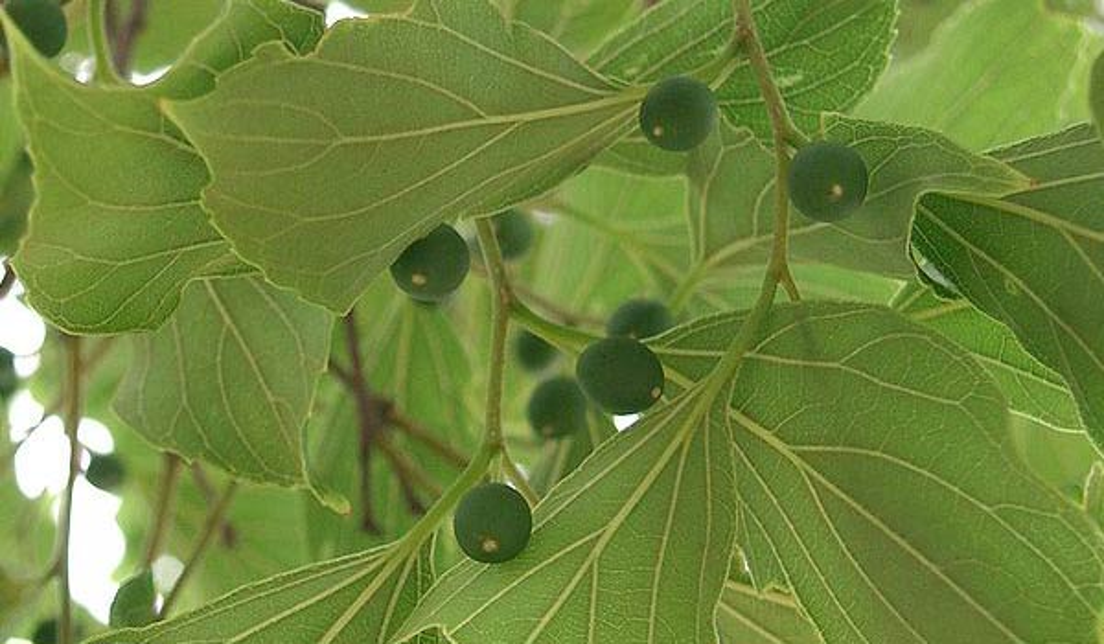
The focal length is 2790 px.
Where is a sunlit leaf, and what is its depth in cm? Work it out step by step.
Location: (230, 378)
Opposite edges: (151, 442), (319, 308)
Size in the image = √((319 - 151)² + (442 - 308)²) = 215 px
Actual size ≈ 2.9 cm
Distance from the camera = focal length · actual size / size in the image = 2790 · 2.9 / 215 = 37.6 cm
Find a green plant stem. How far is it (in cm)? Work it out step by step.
Location: (495, 328)
Opposite edges: (488, 219), (497, 449)
Size in the image = √((497 - 488)² + (449 - 219)²) = 230 px
Actual size ≈ 2.8 cm
Distance from the camera = focal length · actual size / size in the image = 2790 · 2.8 / 230 = 34.0 cm
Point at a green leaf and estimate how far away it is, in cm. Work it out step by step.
Location: (851, 238)
Opposite edges: (692, 216), (1020, 175)
Size in the image = √((1020 - 692)² + (216 - 175)²) = 331 px
Actual size ≈ 3.8 cm
Distance from the camera = focal length · actual size / size in the image = 2790 · 3.8 / 331 = 32.0 cm
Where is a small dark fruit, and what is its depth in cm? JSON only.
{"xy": [679, 115], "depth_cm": 30.1}
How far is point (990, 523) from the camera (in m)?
0.298
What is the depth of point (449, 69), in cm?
29.5
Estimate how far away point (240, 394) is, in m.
0.374
